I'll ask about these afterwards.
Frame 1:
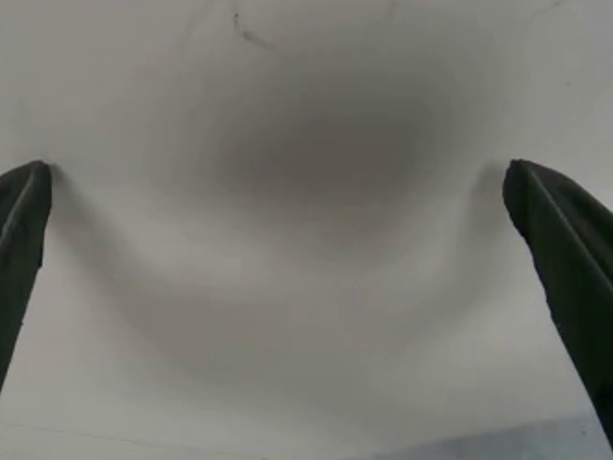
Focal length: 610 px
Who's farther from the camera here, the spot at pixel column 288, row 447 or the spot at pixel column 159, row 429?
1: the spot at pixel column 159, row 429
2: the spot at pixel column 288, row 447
2: the spot at pixel column 288, row 447
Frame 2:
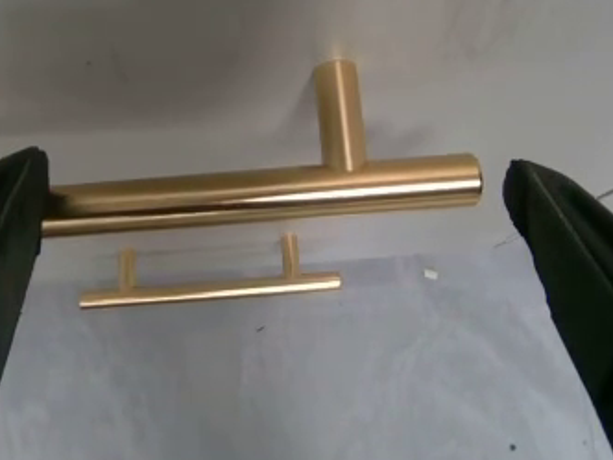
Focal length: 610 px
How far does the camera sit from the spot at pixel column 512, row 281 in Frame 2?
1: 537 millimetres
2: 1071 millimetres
1: 537 millimetres
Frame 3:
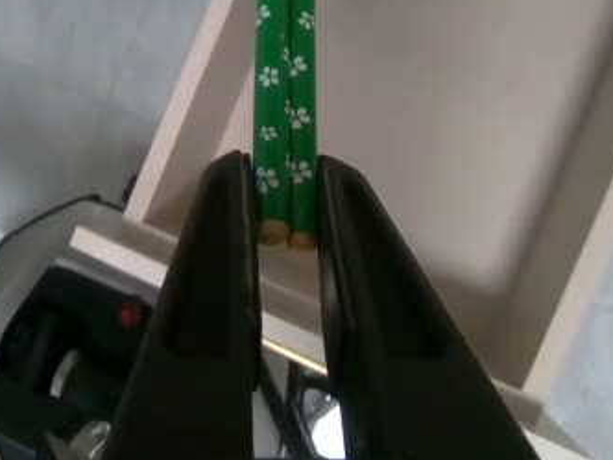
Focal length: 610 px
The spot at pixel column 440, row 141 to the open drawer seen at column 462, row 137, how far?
21 millimetres.
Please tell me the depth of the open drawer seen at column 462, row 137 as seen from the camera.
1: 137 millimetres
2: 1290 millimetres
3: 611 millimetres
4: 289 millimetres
3: 611 millimetres
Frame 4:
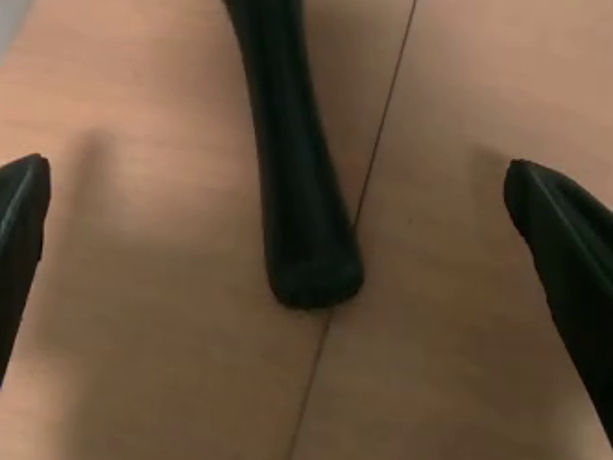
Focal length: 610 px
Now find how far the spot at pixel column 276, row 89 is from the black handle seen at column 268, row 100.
4 millimetres.
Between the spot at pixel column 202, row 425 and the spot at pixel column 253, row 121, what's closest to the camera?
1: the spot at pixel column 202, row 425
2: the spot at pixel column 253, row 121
1: the spot at pixel column 202, row 425
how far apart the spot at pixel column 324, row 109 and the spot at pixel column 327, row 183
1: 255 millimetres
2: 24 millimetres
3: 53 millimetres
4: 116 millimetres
2: 24 millimetres
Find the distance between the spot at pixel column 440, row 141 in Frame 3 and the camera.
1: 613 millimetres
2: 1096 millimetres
1: 613 millimetres
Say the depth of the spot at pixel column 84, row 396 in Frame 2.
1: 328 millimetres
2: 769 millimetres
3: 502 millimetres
3: 502 millimetres
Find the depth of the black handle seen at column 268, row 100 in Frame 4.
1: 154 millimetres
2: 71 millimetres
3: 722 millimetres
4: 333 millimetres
1: 154 millimetres
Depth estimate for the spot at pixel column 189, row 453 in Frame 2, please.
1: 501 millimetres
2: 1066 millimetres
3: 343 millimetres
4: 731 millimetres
1: 501 millimetres
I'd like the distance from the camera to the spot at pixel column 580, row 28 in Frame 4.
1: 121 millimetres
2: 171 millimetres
2: 171 millimetres
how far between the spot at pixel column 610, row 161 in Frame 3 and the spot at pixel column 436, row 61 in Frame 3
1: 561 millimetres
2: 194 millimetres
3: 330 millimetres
2: 194 millimetres
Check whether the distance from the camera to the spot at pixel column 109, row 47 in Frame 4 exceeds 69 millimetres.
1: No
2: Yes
2: Yes
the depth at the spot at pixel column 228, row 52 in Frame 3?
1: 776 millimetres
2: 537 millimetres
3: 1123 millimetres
2: 537 millimetres
